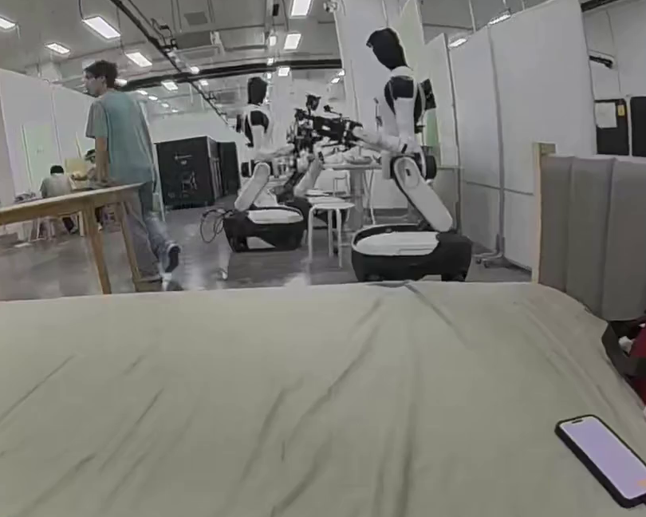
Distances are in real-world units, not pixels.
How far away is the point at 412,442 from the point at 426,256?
2141 mm

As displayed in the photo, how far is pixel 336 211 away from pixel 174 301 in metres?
2.54

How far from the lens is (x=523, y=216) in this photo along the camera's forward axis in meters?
3.17

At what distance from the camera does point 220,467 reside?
0.45m

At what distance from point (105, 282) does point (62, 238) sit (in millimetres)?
5015

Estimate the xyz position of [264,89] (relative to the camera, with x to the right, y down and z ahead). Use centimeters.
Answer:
(-43.3, -151.2, 393.8)

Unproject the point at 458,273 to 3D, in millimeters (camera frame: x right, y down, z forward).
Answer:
(801, 59, 2650)

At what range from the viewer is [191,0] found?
8257mm

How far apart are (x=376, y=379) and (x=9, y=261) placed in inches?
239.76

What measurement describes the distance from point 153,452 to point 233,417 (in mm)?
123

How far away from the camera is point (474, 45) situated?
3441 mm

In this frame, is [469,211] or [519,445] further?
[469,211]

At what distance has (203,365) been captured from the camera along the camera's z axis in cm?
71.8

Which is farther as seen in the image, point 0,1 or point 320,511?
point 0,1

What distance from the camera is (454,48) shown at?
384.2 centimetres

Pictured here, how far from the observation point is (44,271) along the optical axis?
4.18m

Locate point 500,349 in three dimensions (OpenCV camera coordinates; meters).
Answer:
(0.328, 0.145, 0.791)

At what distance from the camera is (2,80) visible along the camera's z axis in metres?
5.73

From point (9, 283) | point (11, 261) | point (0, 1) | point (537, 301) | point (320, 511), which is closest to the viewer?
point (320, 511)

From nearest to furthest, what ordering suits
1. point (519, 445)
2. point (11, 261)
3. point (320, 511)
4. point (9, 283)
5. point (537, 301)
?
point (320, 511), point (519, 445), point (537, 301), point (9, 283), point (11, 261)

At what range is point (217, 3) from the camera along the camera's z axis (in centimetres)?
834.5

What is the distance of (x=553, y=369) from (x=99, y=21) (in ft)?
25.78
